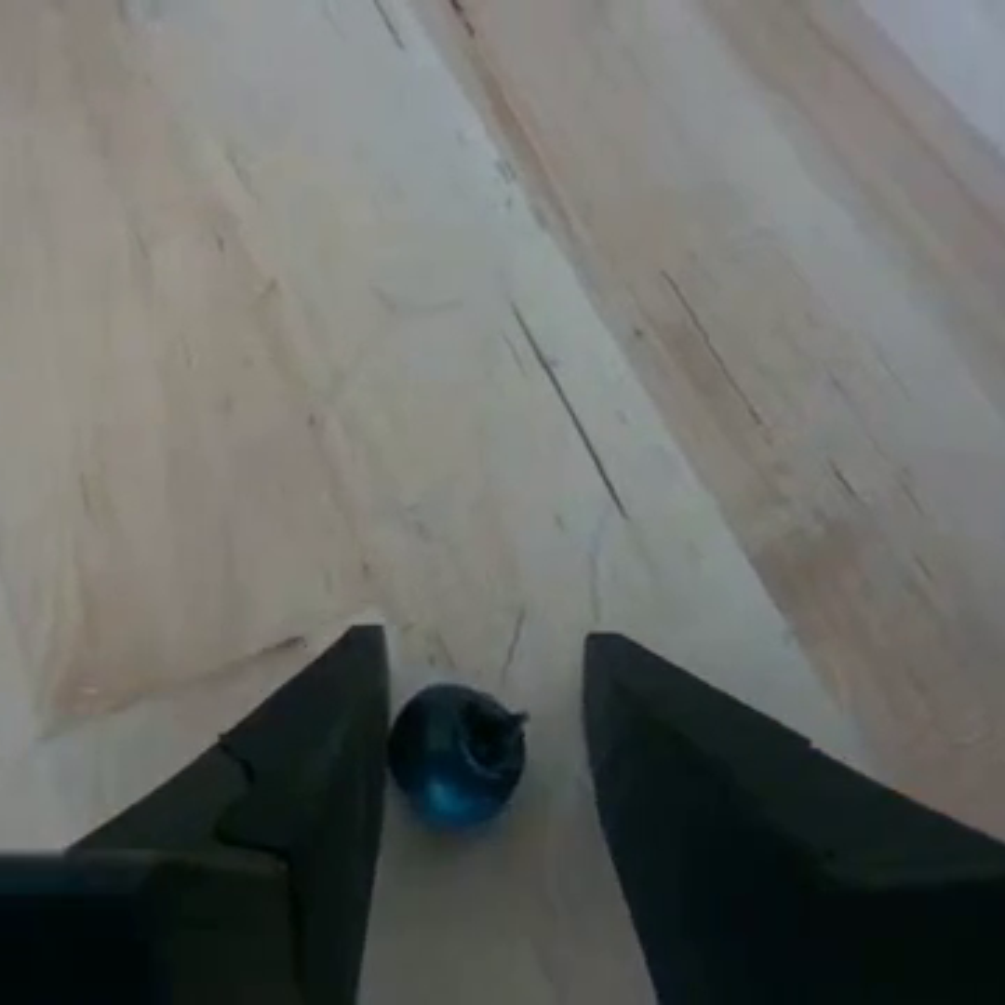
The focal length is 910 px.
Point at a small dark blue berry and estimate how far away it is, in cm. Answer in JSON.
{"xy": [456, 760], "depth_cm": 9.9}
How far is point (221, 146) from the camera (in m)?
0.141
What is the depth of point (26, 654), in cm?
11.1
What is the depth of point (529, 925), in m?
0.099
